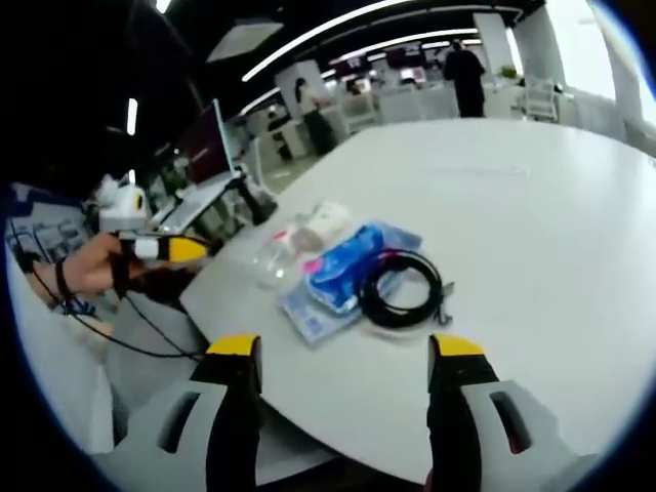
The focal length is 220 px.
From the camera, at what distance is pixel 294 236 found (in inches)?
15.20

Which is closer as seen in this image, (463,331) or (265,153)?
(463,331)

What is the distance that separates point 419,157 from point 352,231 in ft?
1.143

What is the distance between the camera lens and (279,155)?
165.69 inches

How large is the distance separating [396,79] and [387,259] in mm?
3529

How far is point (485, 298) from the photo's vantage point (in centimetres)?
21.0

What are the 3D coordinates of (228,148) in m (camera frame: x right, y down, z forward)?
(-0.302, -0.258, 0.511)

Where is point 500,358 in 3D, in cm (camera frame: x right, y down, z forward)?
(16.8, 12.0, 15.1)

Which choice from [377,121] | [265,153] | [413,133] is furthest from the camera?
[265,153]

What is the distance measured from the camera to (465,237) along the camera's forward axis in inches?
11.53

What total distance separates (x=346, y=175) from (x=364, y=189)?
131 mm

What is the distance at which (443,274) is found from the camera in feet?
0.862

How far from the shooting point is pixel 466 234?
297 mm

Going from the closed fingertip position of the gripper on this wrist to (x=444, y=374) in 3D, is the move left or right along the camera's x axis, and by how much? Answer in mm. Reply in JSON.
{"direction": "right", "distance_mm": 28}

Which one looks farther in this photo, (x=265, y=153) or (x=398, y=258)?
(x=265, y=153)

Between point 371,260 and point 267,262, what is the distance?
0.777 feet

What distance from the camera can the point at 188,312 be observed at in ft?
1.297

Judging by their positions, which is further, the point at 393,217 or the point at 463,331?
the point at 393,217

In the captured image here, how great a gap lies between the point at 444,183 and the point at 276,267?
39.2 cm

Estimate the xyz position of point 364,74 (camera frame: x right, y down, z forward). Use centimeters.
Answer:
(44.4, -269.0, 273.8)

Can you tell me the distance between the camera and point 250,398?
2.38 inches

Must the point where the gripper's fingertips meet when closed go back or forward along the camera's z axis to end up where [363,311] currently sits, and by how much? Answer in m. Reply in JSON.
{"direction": "forward", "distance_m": 0.120}

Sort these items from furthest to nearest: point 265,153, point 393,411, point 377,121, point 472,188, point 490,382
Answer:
point 265,153 → point 377,121 → point 472,188 → point 393,411 → point 490,382

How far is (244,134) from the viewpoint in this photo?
4.259 metres

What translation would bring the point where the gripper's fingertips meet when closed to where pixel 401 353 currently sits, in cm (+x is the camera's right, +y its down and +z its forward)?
(5.8, 6.6, 7.9)

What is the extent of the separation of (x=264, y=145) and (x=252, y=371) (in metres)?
4.827

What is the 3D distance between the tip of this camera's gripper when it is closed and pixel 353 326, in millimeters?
138
